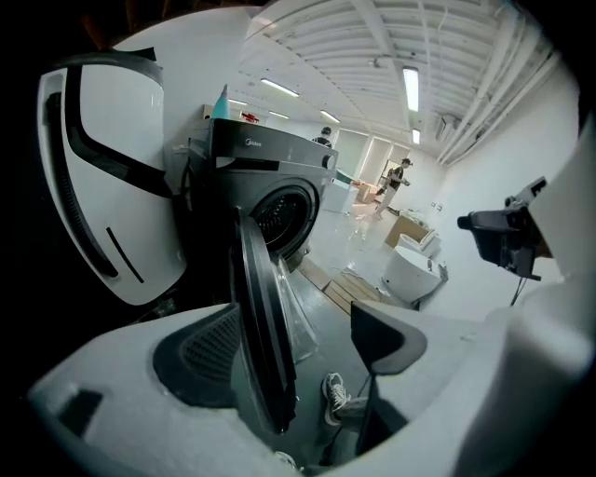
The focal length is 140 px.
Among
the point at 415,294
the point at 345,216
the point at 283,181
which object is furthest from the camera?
the point at 345,216

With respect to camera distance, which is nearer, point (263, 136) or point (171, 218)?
point (263, 136)

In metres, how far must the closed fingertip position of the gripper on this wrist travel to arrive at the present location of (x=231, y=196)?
0.378

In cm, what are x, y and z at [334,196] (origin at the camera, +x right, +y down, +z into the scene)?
(83.2, -89.5, 308.9)

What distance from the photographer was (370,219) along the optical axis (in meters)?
3.434

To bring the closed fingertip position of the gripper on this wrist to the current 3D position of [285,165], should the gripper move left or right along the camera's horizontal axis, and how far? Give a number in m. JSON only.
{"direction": "left", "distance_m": 0.051}

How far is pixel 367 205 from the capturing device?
4.510 m

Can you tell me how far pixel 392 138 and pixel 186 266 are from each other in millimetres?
6573

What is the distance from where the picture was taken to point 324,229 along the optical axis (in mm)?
2355

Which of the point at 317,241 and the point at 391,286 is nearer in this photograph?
the point at 391,286

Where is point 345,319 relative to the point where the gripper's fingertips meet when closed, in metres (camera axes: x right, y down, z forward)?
(0.312, 0.521, 0.745)

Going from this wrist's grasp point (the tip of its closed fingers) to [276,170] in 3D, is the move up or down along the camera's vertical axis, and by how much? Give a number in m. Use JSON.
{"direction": "up", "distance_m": 0.262}

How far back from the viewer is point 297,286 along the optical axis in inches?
39.06

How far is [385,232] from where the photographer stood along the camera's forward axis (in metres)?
2.993

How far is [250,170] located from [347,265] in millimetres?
1658

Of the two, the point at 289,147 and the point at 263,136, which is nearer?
the point at 263,136

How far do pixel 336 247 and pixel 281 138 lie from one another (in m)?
1.805

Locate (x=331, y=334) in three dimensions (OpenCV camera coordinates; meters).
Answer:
(0.200, 0.610, 0.744)

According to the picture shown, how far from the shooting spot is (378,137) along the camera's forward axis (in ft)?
14.122

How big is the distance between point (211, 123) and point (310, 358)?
1.017 metres

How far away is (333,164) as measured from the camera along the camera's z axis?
0.655 m

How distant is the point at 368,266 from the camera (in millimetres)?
1797

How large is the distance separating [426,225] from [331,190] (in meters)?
2.078

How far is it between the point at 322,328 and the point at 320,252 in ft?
3.678

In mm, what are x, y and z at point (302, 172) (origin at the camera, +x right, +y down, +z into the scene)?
(15, -241, 516)

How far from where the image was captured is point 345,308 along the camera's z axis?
99.6 centimetres

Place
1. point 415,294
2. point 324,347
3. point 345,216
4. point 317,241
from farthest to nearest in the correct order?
point 345,216 → point 317,241 → point 415,294 → point 324,347
